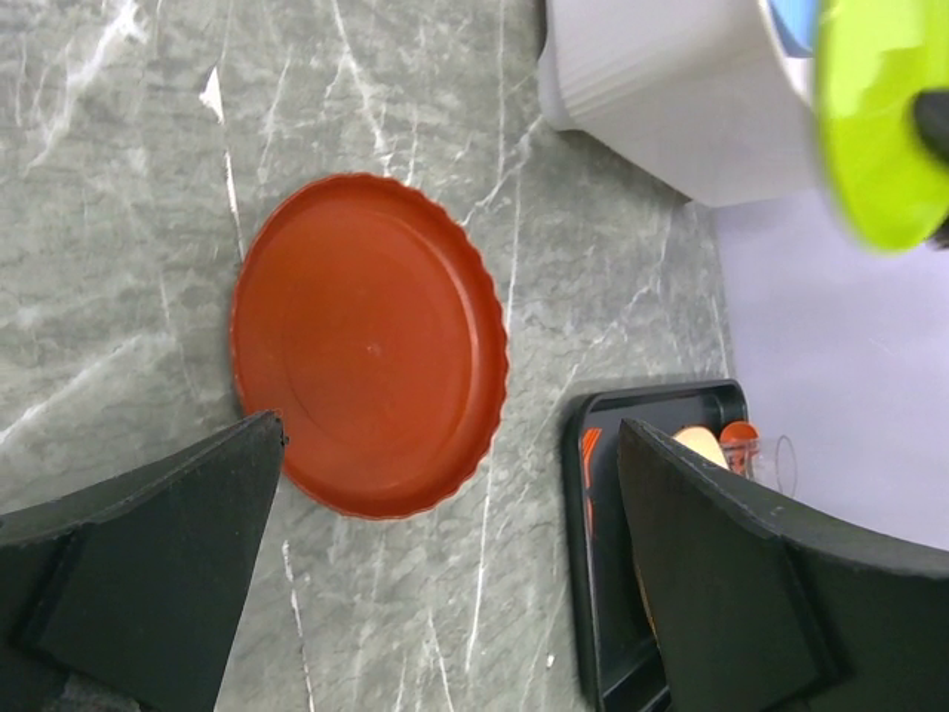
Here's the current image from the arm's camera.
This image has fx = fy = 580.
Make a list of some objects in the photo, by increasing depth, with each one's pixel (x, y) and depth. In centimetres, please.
lime green object: [874, 57], 22.8 cm
red plate: [364, 315], 30.5 cm
white plastic bin: [705, 97], 38.3 cm
black tray: [620, 668], 44.3 cm
clear glass: [771, 463], 56.2 cm

